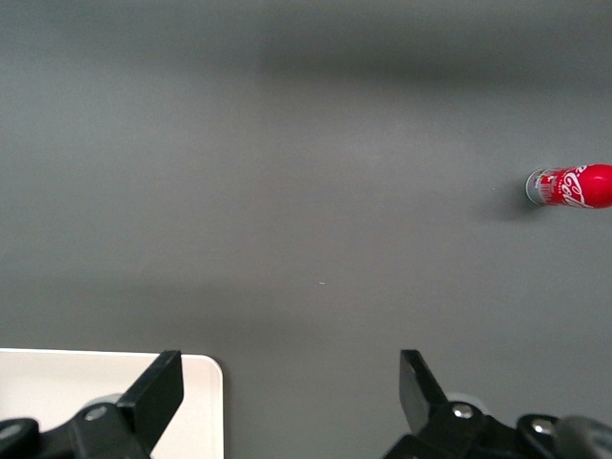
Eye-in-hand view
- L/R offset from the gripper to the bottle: right: 0.31 m
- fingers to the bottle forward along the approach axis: 0.27 m
